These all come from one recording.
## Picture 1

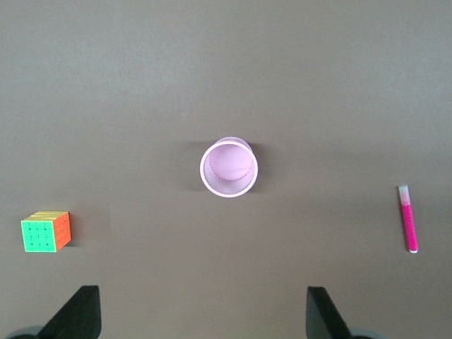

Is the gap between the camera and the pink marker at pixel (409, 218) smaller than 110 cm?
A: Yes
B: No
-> A
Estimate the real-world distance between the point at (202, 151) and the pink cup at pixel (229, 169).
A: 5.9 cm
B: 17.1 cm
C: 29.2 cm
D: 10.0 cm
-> A
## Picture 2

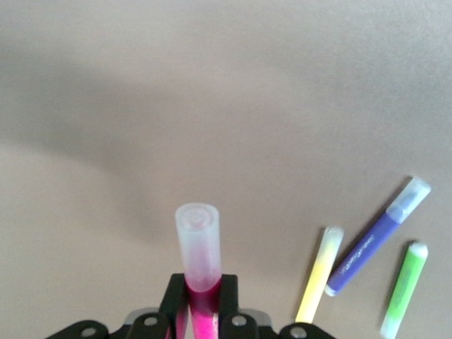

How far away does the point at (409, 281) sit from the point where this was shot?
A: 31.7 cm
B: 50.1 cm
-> A
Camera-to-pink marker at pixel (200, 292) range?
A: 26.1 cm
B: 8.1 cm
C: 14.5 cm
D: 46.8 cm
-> C
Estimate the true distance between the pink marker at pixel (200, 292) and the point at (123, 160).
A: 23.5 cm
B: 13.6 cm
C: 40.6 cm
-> B
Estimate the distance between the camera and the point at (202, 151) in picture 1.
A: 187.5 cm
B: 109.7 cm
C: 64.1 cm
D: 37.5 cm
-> C
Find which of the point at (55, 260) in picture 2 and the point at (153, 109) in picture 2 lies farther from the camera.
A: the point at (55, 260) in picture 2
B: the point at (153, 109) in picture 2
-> A
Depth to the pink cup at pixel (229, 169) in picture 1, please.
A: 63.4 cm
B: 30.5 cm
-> A
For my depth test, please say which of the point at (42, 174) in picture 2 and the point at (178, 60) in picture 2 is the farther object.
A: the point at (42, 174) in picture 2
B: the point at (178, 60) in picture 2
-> A
